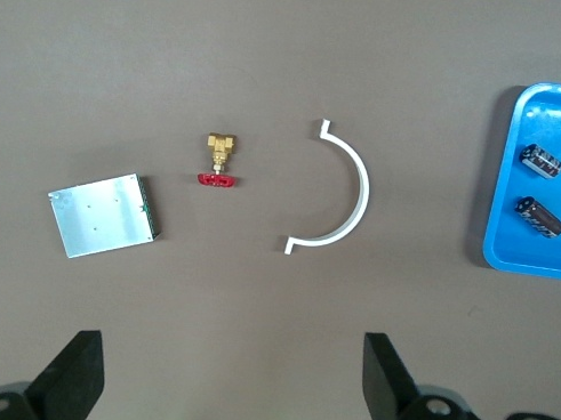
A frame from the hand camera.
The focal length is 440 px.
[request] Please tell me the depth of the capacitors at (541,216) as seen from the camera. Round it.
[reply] It's about 63 centimeters away.
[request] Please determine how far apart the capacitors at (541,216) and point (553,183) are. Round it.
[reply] Estimated: 6 centimeters.
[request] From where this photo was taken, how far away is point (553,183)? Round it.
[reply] 65 centimeters or so.
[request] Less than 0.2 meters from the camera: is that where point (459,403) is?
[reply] Yes
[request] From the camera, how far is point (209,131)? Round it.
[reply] 63 centimeters from the camera.
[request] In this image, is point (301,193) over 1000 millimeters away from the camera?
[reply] No
